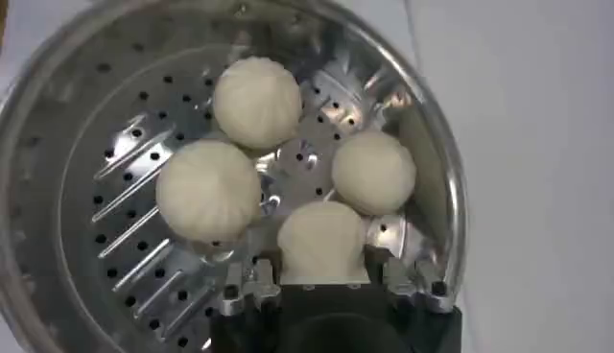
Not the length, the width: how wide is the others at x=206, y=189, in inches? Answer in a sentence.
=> Edge to edge, the others at x=206, y=189 spans 2.8 in.
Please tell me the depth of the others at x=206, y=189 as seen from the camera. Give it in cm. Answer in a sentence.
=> The others at x=206, y=189 appears at a camera distance of 20.9 cm.
